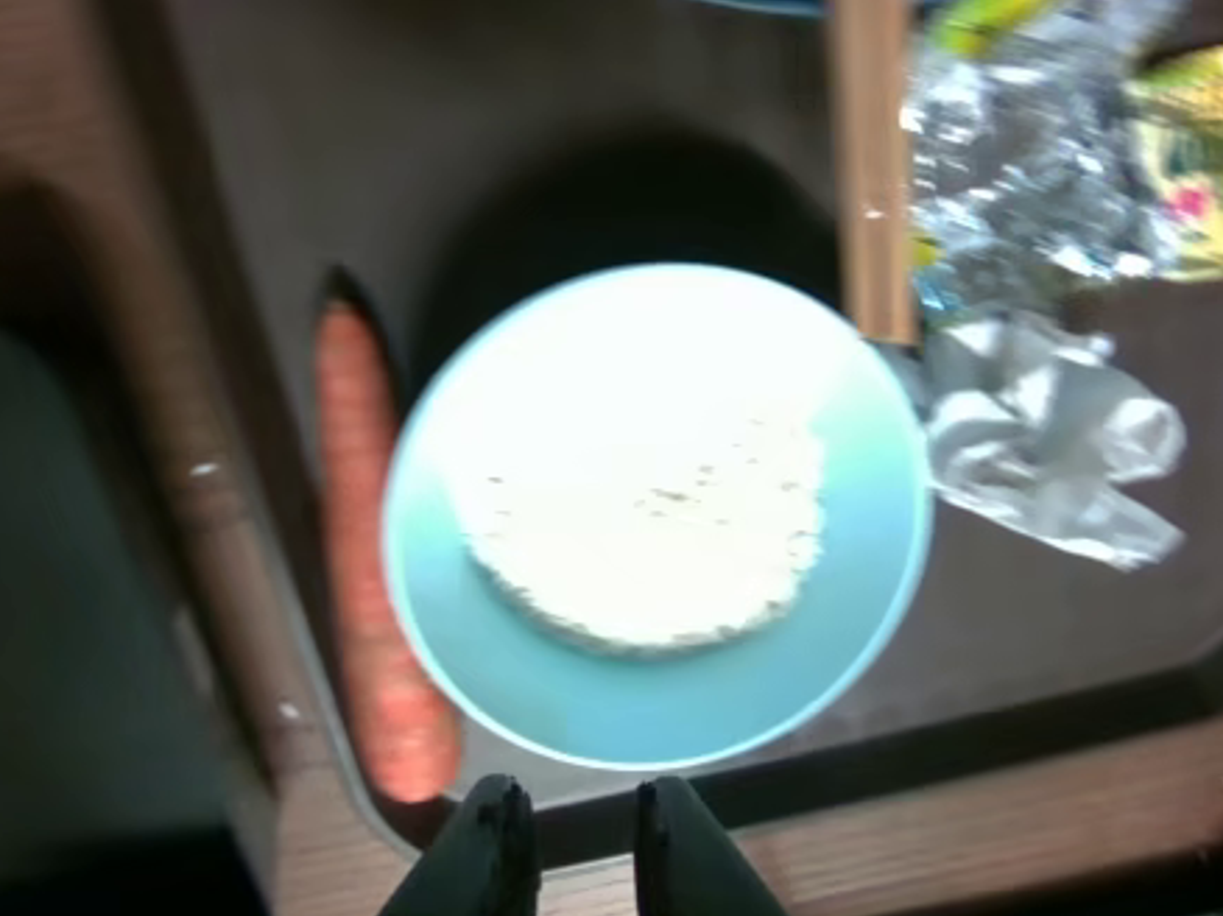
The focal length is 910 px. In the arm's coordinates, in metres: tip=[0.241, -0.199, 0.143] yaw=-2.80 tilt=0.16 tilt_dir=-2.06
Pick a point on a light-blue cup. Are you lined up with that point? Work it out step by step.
Light-blue cup: at (668, 319)
Going straight down, the gripper lands at: (502, 441)
Error right in the image ≈ 0.040 m
Error up in the image ≈ 0.031 m
Image right, in the arm's axes = (cos(yaw), sin(yaw)) = (cos(-2.80), sin(-2.80)) = (-0.942, -0.335)
Image up, in the arm's axes = (-sin(yaw), cos(yaw)) = (0.335, -0.942)
Move = error right × image right + error up × image up = 0.040 × (-0.942, -0.335) + 0.031 × (0.335, -0.942) = (-0.027, -0.043) m
Target = tip + move = (0.241, -0.199) + (-0.027, -0.043) = (0.214, -0.242) m
Distance to move = √((-0.027)² + (-0.043)²) = 0.051 m
Lined up (within 0.02 m)? 0.051 ≥ 0.02, so no
